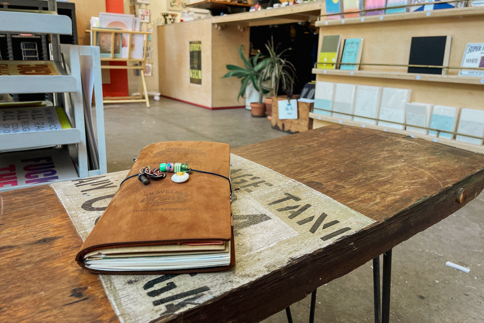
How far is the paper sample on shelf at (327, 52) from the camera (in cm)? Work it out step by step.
Opposite edges: (332, 35), (326, 69)
Physical size ~ 27.1 cm
Size in the image = sqrt((332 - 326)**2 + (69 - 35)**2) = 35 px
Focal length ~ 330 px
Depth = focal length * physical size / size in the image = 330 * 27.1 / 35 = 255.5 cm
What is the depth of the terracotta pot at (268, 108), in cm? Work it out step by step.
Opposite edges: (269, 97), (269, 120)
Physical size ~ 27.3 cm
Size in the image = 120 - 97 = 23 px
Depth = focal length * physical size / size in the image = 330 * 27.3 / 23 = 391.7 cm
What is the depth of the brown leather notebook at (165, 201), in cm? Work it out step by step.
Opposite edges: (76, 255), (235, 255)
Physical size ~ 19.9 cm
Size in the image = 235 - 76 = 159 px
Depth = focal length * physical size / size in the image = 330 * 19.9 / 159 = 41.3 cm
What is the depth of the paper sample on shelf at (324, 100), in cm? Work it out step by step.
Opposite edges: (326, 81), (322, 114)
Physical size ~ 27.3 cm
Size in the image = sqrt((326 - 322)**2 + (114 - 81)**2) = 33 px
Depth = focal length * physical size / size in the image = 330 * 27.3 / 33 = 273.0 cm
